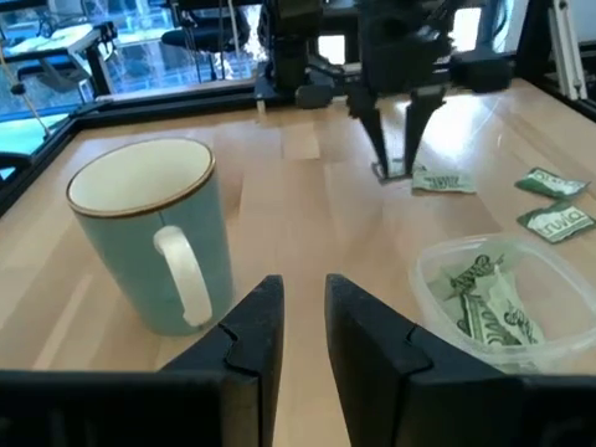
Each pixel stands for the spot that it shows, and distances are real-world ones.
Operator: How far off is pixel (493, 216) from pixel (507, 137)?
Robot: Approx. 173 millimeters
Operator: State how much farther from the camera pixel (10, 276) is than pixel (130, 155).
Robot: Approx. 84 millimeters
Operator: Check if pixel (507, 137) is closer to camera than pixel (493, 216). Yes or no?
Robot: No
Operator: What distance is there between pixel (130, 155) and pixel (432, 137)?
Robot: Approx. 374 millimeters
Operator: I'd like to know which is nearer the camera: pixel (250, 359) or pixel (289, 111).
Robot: Pixel (250, 359)
